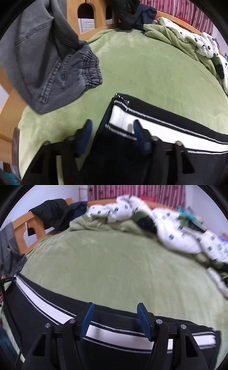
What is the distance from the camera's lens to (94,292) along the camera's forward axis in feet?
0.779

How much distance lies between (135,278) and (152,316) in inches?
7.50

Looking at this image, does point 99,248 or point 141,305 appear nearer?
point 141,305

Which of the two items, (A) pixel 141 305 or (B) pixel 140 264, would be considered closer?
(A) pixel 141 305

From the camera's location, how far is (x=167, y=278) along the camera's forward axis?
10.80 inches

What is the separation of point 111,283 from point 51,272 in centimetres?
26.3

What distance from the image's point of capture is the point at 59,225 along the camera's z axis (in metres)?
0.590

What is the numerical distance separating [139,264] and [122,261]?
65 millimetres

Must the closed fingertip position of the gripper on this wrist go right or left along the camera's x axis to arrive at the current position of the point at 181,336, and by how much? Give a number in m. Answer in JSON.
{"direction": "right", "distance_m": 0.057}

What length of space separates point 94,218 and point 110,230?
0.525 feet

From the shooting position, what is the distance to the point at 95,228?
55.6cm

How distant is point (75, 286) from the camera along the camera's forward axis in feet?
0.819

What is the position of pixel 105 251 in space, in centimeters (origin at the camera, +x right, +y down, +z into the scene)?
(-4.3, -13.1, 36.6)

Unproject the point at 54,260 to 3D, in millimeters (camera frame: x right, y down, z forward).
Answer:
(-301, -105, 346)

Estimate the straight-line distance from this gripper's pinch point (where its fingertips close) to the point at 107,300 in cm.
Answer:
9.8

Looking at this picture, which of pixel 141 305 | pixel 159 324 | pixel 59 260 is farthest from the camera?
pixel 59 260

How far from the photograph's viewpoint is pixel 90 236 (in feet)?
1.615

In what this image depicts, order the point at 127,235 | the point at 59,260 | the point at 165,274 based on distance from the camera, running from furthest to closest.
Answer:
the point at 127,235
the point at 59,260
the point at 165,274

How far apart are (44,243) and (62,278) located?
603mm

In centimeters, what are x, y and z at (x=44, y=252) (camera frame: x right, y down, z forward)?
(-47.1, -19.4, 42.0)

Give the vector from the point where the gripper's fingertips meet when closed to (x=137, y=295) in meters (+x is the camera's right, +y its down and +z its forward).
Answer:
(0.057, 0.000, 0.104)

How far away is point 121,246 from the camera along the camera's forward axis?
1.295 ft

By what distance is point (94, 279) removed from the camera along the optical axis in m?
0.268

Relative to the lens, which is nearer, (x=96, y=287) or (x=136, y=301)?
(x=136, y=301)

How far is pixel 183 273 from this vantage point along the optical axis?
29.1 cm

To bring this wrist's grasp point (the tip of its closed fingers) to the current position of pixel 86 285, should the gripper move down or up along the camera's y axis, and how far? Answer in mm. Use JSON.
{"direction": "up", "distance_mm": 24}

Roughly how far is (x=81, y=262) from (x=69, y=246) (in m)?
0.212
